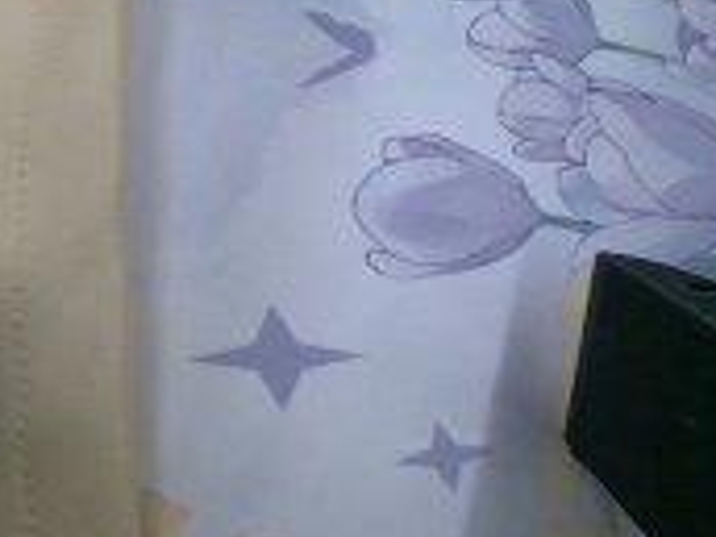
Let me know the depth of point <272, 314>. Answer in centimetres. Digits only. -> 11.2
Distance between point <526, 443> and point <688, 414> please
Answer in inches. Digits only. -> 1.3
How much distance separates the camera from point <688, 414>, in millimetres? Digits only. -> 81
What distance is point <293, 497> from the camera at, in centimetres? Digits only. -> 10.5
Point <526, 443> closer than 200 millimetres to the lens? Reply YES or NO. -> YES
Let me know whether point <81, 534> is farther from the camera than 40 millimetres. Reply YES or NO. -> YES
